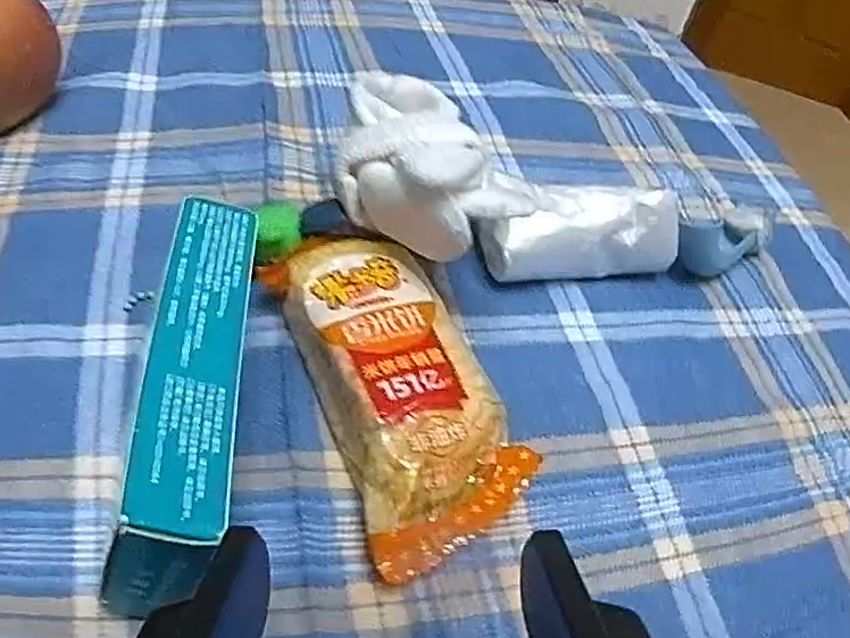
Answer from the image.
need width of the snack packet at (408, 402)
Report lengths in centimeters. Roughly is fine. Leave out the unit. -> 4
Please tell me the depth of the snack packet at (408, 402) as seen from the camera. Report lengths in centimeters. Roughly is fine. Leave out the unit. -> 17
